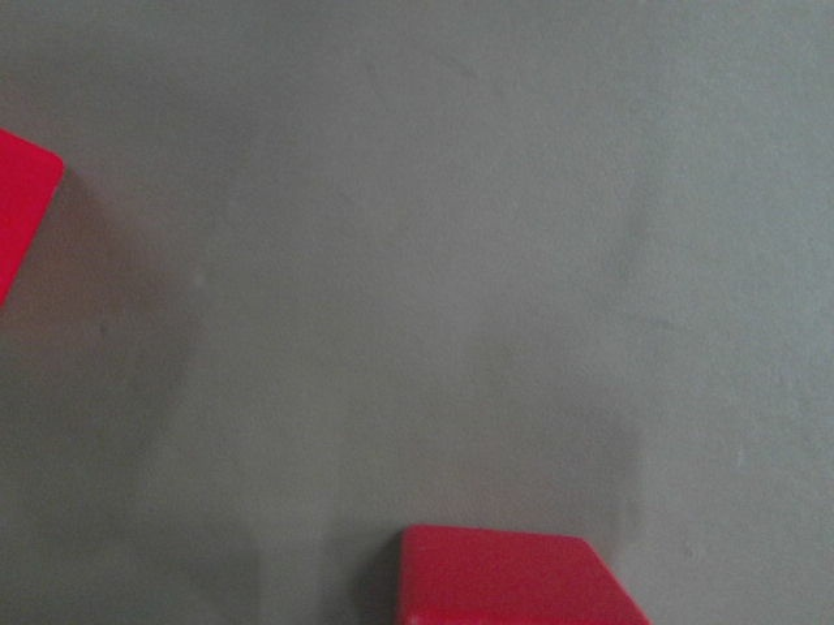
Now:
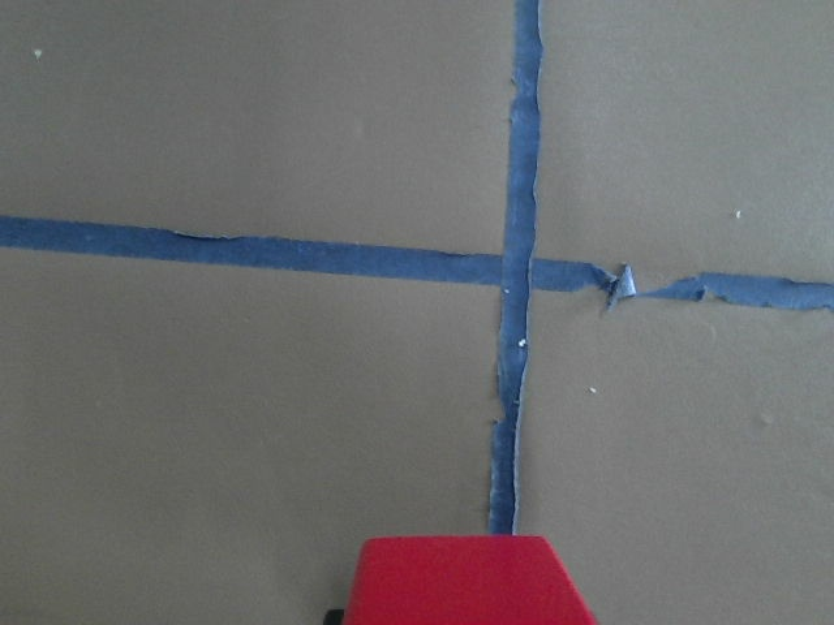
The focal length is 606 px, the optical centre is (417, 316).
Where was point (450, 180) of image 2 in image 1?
out of view
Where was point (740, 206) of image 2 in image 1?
out of view
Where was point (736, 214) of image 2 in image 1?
out of view
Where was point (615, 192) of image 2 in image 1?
out of view
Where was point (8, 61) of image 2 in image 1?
out of view
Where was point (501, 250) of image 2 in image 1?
out of view
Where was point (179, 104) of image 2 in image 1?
out of view
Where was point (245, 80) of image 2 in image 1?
out of view
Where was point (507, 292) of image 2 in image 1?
out of view
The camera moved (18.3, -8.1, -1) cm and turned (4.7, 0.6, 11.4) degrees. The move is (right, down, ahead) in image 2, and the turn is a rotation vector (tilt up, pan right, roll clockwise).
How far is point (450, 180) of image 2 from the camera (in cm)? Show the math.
Match in image 1: out of view, so can't triangulate
Depth by eye ≈ 19.4 cm
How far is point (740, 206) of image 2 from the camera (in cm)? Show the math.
Match in image 1: out of view, so can't triangulate
Depth by eye ≈ 19.6 cm
